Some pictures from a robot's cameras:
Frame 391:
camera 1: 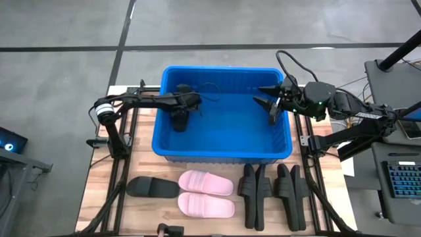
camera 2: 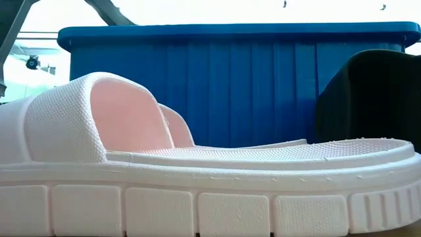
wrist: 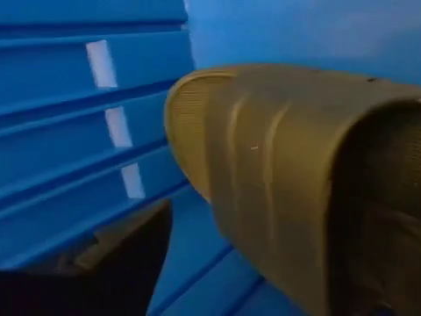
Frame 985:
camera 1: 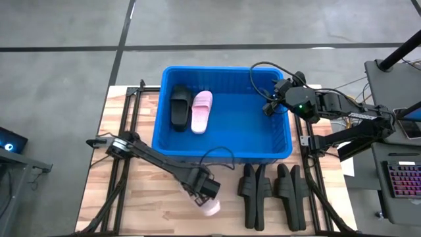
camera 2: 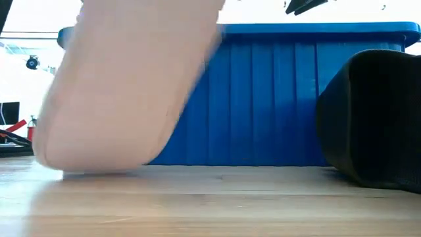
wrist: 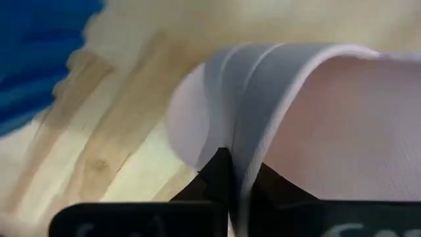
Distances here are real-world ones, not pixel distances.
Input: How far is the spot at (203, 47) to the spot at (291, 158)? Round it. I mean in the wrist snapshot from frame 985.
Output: That's roughly 10 centimeters.
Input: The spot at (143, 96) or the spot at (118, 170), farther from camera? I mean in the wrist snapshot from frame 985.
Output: That's the spot at (118, 170).
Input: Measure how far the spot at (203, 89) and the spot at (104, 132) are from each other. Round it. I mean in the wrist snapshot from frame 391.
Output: I'd say 5 centimeters.
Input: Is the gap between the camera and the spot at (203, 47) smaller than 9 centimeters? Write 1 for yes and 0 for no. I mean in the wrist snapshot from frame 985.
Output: 0
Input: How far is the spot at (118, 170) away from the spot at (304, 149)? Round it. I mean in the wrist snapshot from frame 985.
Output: My estimate is 18 centimeters.
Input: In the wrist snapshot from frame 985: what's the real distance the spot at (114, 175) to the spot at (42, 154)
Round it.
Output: It comes to 7 centimeters.
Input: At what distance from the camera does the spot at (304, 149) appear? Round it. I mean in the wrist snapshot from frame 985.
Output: Estimated at 14 centimeters.
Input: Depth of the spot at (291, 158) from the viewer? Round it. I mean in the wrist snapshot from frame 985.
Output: It's roughly 14 centimeters from the lens.
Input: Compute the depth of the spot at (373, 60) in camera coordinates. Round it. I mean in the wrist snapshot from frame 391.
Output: 11 centimeters from the camera.
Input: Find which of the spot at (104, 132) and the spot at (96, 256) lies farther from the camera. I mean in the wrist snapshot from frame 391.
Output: Probably the spot at (104, 132).
